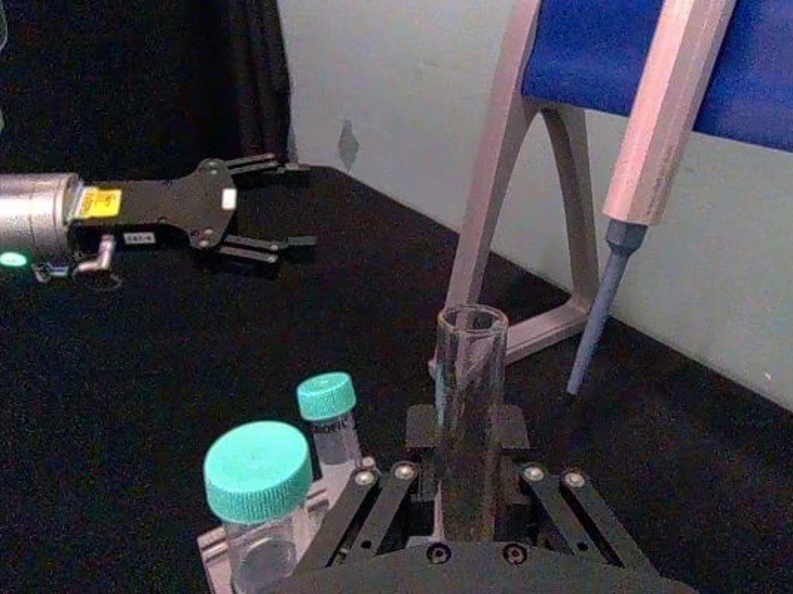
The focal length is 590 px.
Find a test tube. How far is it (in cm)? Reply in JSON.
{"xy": [468, 320], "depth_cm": 14.5}
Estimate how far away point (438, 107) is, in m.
0.656
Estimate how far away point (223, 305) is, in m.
0.529
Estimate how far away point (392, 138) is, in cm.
75.7
